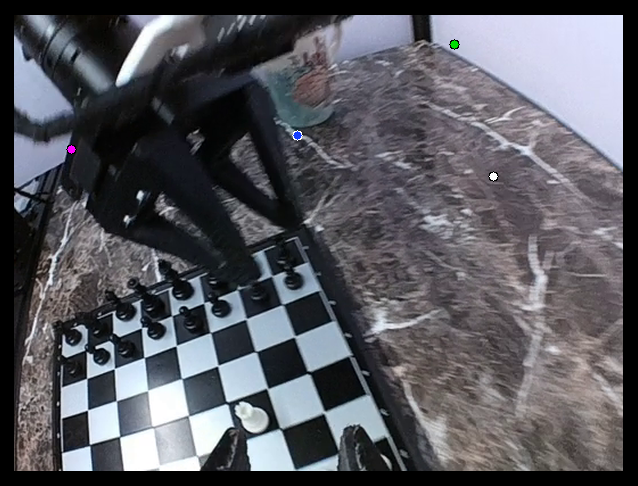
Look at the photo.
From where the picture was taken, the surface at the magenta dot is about 5.6 in away.
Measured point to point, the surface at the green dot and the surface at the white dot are 15.0 in apart.
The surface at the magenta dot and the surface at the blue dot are 14.8 in apart.
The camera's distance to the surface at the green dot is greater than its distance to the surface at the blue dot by 5.0 in.
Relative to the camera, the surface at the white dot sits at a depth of 15.1 in.
